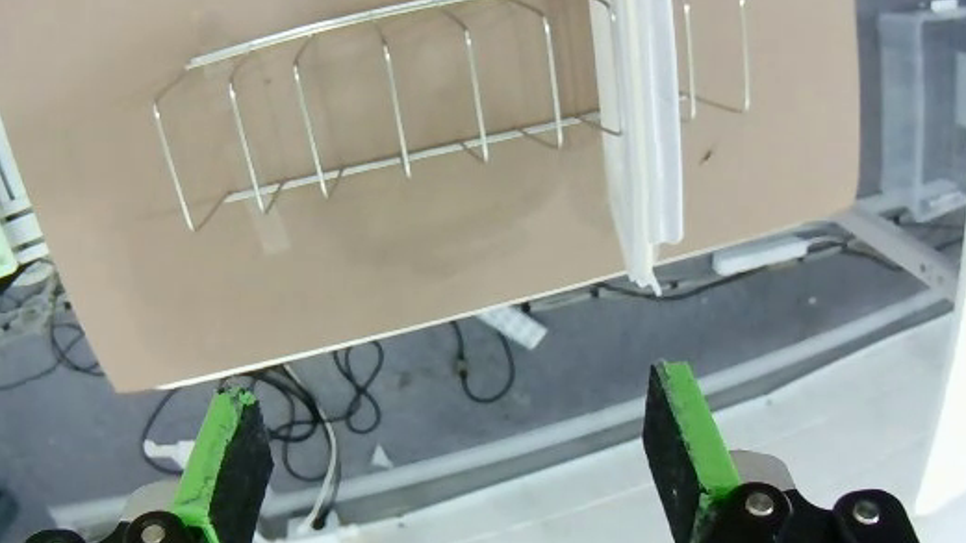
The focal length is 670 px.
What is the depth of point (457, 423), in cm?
172.0
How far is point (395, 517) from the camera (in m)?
1.783
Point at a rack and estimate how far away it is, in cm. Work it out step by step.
Position in the image: (547, 134)
Opposite edges: (370, 9), (408, 177)
Span in pixels = sqrt((408 - 370)^2 + (177 - 9)^2) = 172 px
Real span: about 10.8 cm
Depth = focal length * real span / span in pixels = 670 * 10.8 / 172 = 42.1 cm
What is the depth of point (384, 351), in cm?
163.6
